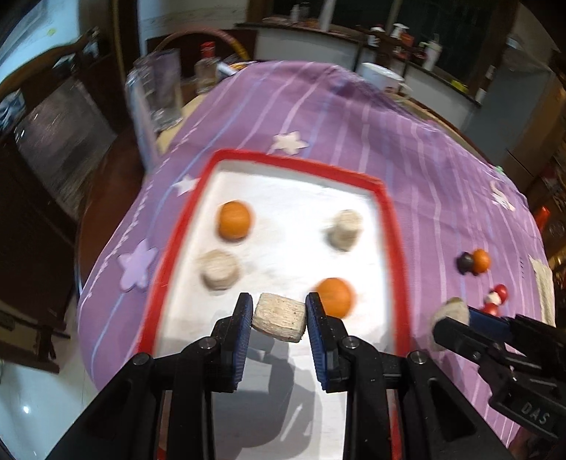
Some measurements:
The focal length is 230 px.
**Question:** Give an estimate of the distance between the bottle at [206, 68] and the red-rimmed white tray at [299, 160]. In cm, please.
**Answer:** 39.6 cm

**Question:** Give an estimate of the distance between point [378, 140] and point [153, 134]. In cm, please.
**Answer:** 36.0 cm

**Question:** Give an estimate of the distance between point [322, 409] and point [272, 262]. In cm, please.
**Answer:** 13.7 cm

